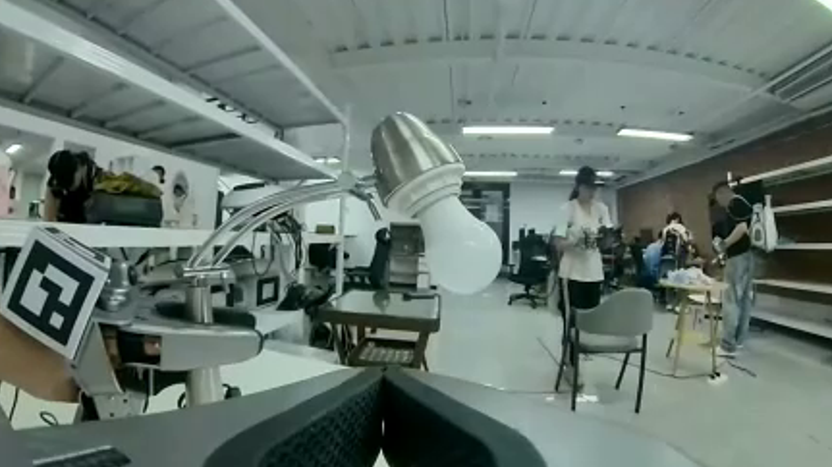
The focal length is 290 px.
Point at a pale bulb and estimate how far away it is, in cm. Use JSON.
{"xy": [462, 247], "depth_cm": 17.2}
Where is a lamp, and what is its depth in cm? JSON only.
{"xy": [419, 172], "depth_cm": 16.7}
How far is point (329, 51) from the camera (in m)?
2.65
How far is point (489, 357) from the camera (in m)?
2.35
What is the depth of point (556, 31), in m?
2.09
